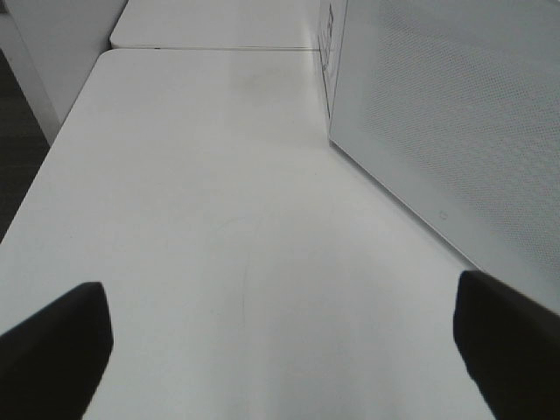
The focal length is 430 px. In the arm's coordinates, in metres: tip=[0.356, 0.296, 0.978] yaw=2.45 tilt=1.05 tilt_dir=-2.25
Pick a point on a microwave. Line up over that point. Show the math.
Microwave: at (442, 87)
Where the gripper would land: below the image
Error right in the image ≈ 0.138 m
Error up in the image ≈ 0.243 m
Image right, in the arm's axes = (cos(yaw), sin(yaw)) = (cos(2.45), sin(2.45)) = (-0.770, 0.638)
Image up, in the arm's axes = (-sin(yaw), cos(yaw)) = (-0.638, -0.770)
Move = error right × image right + error up × image up = 0.138 × (-0.770, 0.638) + 0.243 × (-0.638, -0.770) = (-0.261, -0.099) m
Goal = tip + move = (0.356, 0.296) + (-0.261, -0.099) = (0.095, 0.197) m
Distance to move = √((-0.261)² + (-0.099)²) = 0.279 m
Lined up already (within 0.02 m)? 0.279 ≥ 0.02, so no
